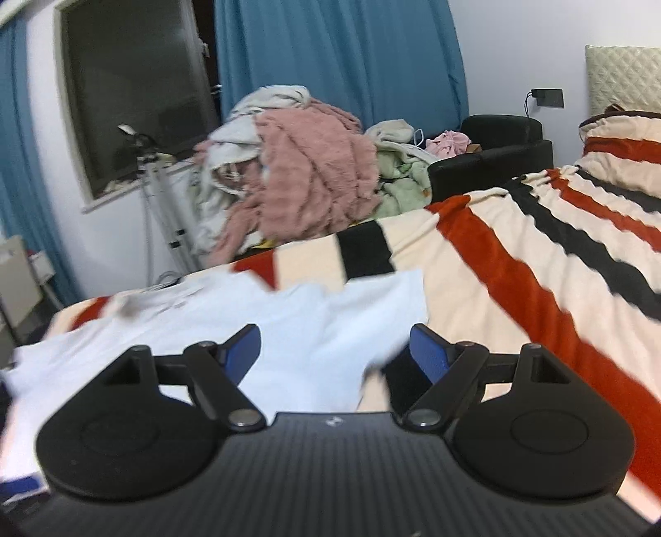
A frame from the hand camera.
How far from the camera would you say the spot at pixel <233, 209> is? -> Close to 1.138 metres.
Is the distance from the camera to the spot at pixel <581, 152> smaller than the distance from the camera to the spot at pixel <166, 82>? -> Yes
distance camera the spot at pixel <108, 141> -> 1.411 metres.
How far does the spot at pixel <307, 206> lie from the point of view of this shot? -> Looks like 1.001 metres.
